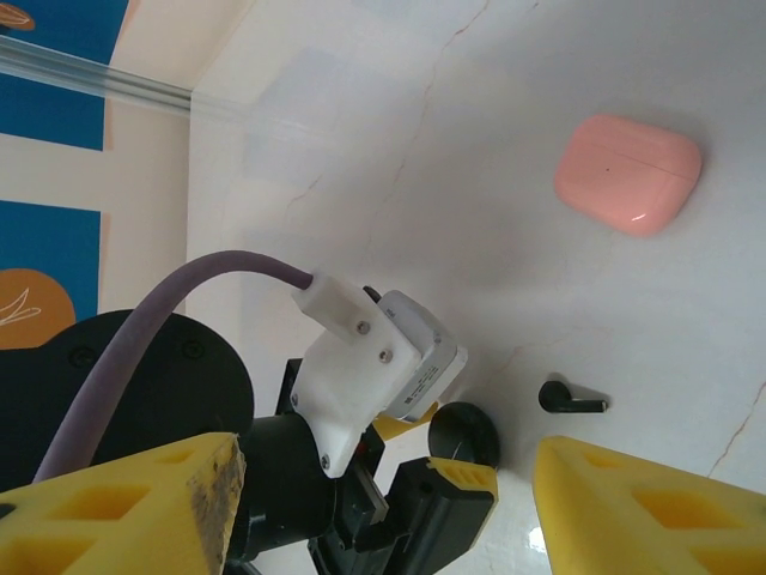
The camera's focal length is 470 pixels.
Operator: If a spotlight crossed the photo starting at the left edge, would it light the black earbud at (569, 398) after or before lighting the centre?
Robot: after
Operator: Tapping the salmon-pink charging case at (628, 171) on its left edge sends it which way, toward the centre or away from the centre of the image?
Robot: away from the centre
